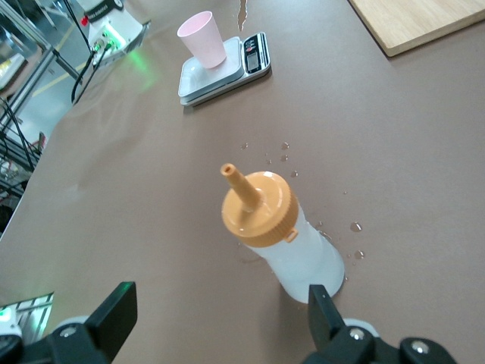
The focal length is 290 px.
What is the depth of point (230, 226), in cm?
20.6
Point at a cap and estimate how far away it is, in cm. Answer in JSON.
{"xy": [260, 205], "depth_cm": 19.9}
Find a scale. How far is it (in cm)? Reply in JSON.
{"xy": [246, 64], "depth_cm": 58.6}
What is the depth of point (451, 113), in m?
0.356
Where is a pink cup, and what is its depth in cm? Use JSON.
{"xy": [199, 34], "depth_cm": 53.2}
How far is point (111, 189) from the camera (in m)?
0.587
